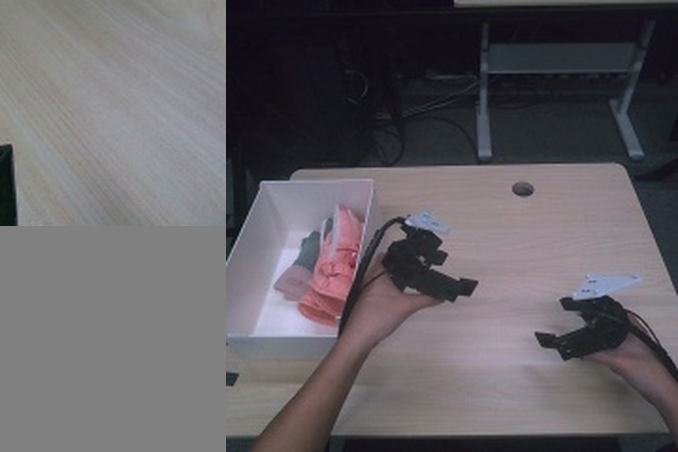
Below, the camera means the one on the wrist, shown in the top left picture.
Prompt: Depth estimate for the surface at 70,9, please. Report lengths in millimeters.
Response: approximately 216 mm

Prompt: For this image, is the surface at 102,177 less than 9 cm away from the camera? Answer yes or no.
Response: no

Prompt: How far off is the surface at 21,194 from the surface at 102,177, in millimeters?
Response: approximately 33 mm

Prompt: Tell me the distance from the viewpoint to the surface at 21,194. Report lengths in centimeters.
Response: approximately 15.8 cm

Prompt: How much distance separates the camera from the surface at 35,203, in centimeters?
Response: approximately 15.5 cm

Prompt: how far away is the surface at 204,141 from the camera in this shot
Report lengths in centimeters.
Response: approximately 15.7 cm

